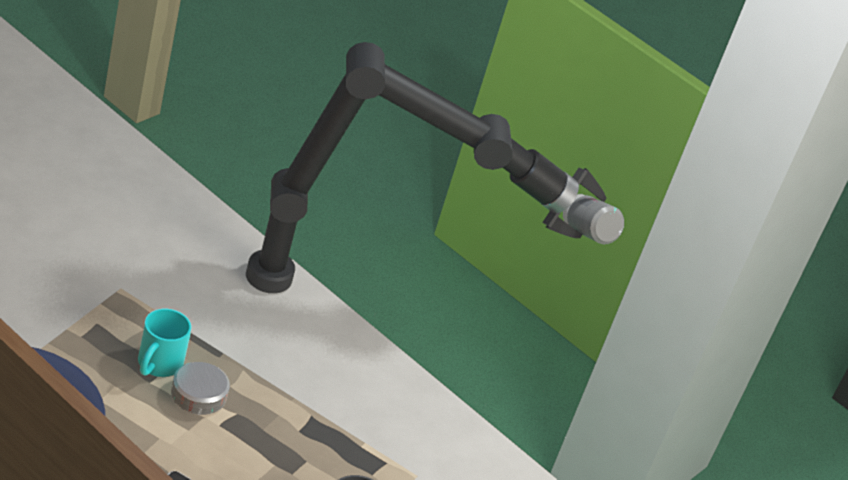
the mug at (164, 342) depth (from camera)	2.79 m
nearest pick (the can at (200, 388), point (521, 361))	The can at (200, 388)
range to the jar at (594, 219)	2.95 m
